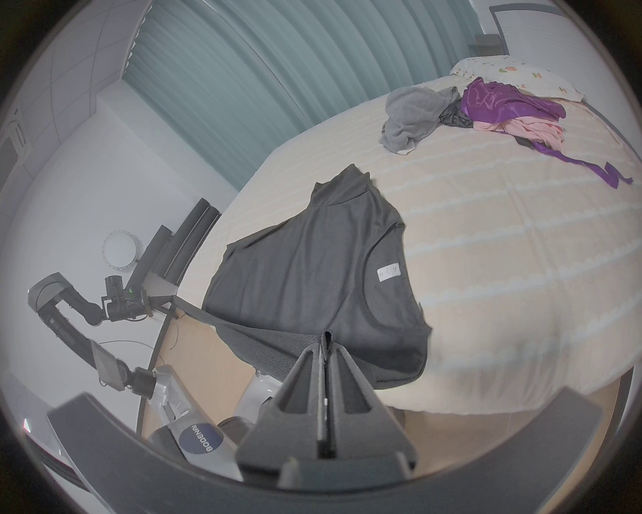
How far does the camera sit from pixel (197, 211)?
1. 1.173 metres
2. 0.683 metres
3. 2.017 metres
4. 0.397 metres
3
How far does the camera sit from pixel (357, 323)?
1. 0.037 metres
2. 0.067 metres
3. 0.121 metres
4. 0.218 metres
4
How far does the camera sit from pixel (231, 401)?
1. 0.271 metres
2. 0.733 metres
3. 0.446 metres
2
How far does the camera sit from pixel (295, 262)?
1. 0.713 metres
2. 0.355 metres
2
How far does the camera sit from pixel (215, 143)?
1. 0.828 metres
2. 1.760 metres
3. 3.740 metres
2
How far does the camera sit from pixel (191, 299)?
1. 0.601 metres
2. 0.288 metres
1
